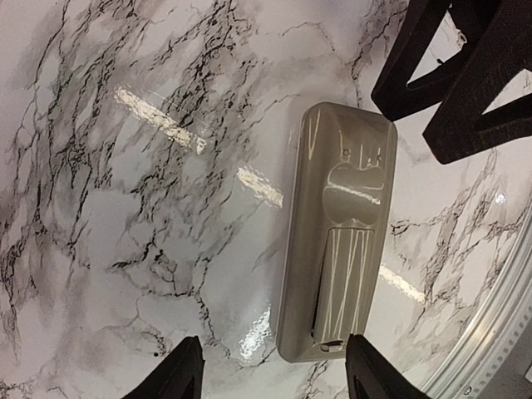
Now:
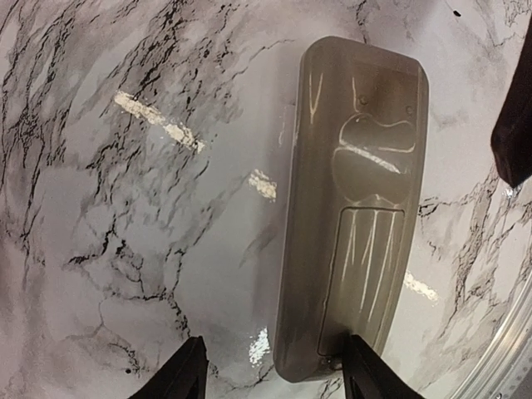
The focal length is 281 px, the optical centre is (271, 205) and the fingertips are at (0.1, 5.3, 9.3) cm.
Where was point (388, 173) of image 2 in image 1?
[363, 204]
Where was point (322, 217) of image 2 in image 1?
[315, 235]
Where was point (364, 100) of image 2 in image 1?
[346, 153]
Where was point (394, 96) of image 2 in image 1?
[369, 148]
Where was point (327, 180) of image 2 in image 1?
[318, 209]
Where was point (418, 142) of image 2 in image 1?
[386, 182]
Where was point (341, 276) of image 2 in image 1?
[328, 278]
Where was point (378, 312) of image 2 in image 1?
[355, 308]
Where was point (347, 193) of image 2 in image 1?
[333, 217]
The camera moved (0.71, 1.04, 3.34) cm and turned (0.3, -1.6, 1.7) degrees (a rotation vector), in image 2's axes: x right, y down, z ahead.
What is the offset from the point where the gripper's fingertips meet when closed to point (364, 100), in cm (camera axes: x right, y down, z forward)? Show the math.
In image 1: (346, 153)
Lens distortion: too large to triangulate
Estimated depth ≈ 8.2 cm
Right of the camera ≈ 3.0 cm
Down from the camera ≈ -3.3 cm
From the fingertips = (right, down, depth) - fingertips = (3.0, -3.3, 8.2) - (0.1, 5.3, 9.3) = (2.9, -8.6, -1.1) cm
Between the fingers? no
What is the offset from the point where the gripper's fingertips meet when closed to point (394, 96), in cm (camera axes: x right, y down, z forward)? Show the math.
In image 1: (369, 148)
Lens distortion: too large to triangulate
Estimated depth ≈ 8.3 cm
Right of the camera ≈ 4.1 cm
Down from the camera ≈ -3.7 cm
From the fingertips = (right, down, depth) - fingertips = (4.1, -3.7, 8.3) - (0.1, 5.3, 9.3) = (4.0, -9.0, -1.0) cm
Between the fingers? no
